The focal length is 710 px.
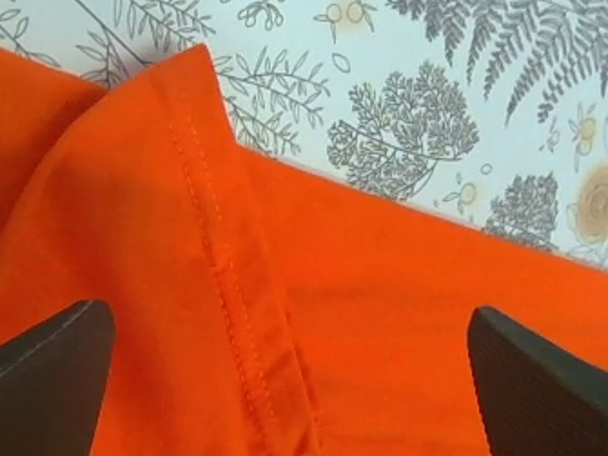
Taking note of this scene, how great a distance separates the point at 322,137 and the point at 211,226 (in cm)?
5.5

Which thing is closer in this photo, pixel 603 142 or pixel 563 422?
pixel 563 422

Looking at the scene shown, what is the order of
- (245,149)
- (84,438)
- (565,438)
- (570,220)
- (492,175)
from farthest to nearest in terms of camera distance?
(570,220) > (492,175) > (245,149) > (84,438) > (565,438)

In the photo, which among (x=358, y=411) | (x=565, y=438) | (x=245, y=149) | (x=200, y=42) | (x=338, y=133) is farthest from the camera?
(x=358, y=411)

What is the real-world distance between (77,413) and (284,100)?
0.446ft

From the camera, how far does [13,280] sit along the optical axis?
18.6 cm

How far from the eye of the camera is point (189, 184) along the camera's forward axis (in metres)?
0.21

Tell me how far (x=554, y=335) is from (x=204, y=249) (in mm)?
207

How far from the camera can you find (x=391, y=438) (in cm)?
29.7

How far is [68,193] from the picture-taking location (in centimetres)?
18.9

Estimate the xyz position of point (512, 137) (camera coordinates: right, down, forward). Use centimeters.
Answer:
(8.9, -3.9, 30.6)

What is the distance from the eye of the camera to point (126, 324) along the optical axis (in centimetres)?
20.6

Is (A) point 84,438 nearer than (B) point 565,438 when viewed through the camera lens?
No

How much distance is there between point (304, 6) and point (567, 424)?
0.563ft

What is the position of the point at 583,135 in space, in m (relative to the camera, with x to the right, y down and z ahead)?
(0.131, -0.043, 0.334)

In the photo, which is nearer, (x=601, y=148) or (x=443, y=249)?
(x=443, y=249)

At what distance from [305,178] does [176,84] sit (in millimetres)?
60

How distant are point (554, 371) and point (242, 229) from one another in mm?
137

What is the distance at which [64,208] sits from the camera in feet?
0.62

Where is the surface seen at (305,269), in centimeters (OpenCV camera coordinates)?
(0.1, 1.5, 24.8)

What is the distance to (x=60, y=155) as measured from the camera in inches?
7.23

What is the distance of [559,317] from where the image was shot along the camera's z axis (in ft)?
1.14

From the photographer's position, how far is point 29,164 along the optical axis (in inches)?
7.17
